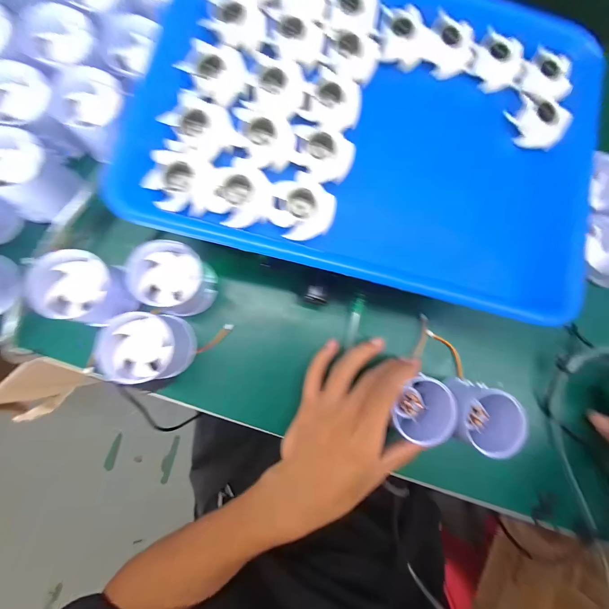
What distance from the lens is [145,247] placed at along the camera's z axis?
0.23 metres

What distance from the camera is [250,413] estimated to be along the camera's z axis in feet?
1.01

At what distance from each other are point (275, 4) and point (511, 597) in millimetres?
802

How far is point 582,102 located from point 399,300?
210 millimetres

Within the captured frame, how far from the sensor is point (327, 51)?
223 millimetres

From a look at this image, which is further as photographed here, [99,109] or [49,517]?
[49,517]

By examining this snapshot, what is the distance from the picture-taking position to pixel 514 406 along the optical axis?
0.24 metres

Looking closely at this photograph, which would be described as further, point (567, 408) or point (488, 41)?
point (567, 408)

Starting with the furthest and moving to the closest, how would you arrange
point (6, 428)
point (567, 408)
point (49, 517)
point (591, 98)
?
point (49, 517)
point (6, 428)
point (567, 408)
point (591, 98)

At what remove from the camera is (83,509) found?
1.59 meters

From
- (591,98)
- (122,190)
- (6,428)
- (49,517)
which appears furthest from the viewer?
(49,517)

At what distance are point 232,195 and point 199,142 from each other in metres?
0.04

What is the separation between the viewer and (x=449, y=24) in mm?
232

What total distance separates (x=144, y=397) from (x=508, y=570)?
623 mm

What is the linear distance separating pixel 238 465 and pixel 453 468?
0.28 metres

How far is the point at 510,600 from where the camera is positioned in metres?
0.46

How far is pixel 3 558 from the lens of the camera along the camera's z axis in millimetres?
1411

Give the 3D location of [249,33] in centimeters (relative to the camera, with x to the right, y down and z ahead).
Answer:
(-4.2, -20.4, 22.0)

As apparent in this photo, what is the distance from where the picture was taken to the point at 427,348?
28.4cm

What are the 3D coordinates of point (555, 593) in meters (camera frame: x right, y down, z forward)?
(0.352, 0.404, 0.408)

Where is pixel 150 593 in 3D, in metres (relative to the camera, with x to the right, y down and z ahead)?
(-0.146, 0.273, 0.276)

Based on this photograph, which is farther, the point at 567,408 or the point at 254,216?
the point at 567,408

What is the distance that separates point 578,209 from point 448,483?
309 mm
